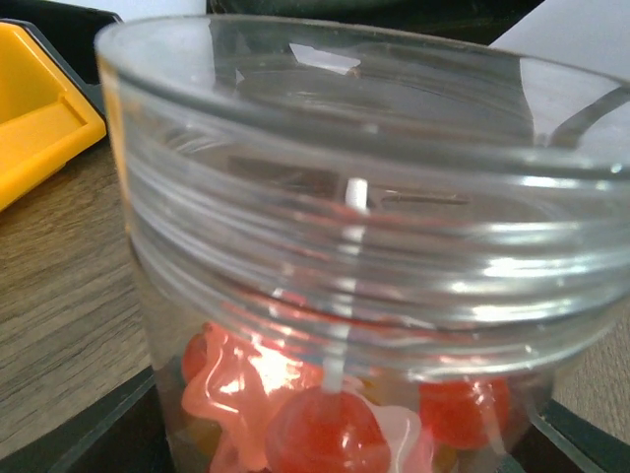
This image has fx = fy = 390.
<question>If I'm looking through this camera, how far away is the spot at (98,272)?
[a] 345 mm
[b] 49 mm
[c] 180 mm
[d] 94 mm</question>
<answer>c</answer>
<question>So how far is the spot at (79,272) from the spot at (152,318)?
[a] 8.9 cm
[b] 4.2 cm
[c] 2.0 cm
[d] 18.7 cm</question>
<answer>b</answer>
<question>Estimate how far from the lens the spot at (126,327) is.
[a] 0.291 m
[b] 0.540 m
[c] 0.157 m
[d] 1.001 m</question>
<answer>c</answer>
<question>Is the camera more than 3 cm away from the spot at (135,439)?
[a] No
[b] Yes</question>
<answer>b</answer>
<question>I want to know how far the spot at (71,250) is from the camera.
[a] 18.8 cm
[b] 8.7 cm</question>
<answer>a</answer>
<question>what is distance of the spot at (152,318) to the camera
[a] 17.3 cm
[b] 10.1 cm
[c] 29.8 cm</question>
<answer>a</answer>
